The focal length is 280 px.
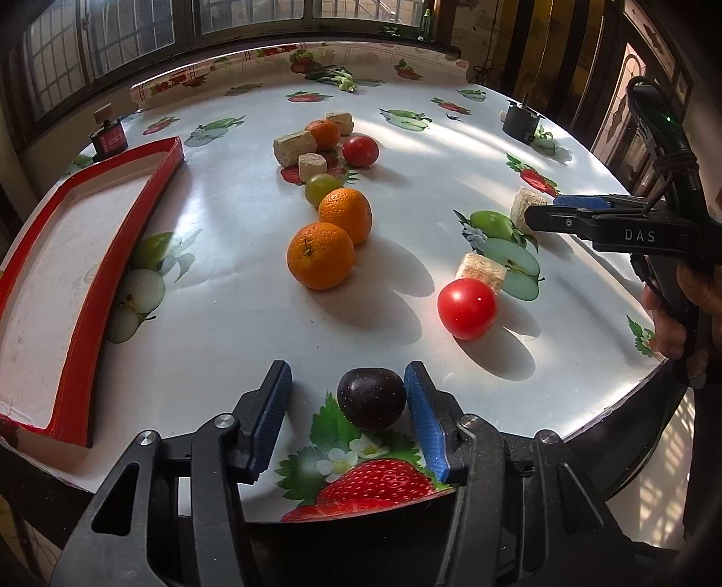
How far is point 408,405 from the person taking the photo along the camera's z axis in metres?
0.116

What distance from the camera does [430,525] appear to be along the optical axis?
0.263 feet

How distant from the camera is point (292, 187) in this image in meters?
0.212

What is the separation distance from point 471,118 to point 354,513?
1.765ft

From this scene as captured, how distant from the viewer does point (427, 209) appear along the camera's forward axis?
0.205 m

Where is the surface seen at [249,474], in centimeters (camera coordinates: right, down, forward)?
(-2.7, 4.8, 6.1)

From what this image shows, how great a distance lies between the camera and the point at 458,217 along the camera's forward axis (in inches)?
7.95

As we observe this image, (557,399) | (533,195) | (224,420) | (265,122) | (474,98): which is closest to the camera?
(224,420)

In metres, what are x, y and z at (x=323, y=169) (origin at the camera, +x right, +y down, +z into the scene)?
(-0.019, -0.103, 0.209)

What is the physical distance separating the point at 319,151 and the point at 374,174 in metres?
0.064

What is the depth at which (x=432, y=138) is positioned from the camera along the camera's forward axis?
0.293 meters

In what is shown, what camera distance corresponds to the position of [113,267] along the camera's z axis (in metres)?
0.131

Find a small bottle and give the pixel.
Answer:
(108, 138)

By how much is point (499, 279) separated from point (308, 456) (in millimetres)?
132

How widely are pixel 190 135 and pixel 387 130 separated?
10.47 inches

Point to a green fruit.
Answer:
(323, 188)

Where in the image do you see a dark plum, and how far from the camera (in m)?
[372, 398], 0.100 m

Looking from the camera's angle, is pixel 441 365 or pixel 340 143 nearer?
pixel 441 365

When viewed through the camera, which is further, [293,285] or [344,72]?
[344,72]

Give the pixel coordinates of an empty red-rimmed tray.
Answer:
(90, 325)

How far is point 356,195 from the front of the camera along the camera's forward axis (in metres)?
0.155

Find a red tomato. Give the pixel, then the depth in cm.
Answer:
(467,308), 12.3 cm

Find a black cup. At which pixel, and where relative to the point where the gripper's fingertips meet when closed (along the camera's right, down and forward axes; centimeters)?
[521, 122], offset (29.0, -32.2, 19.5)
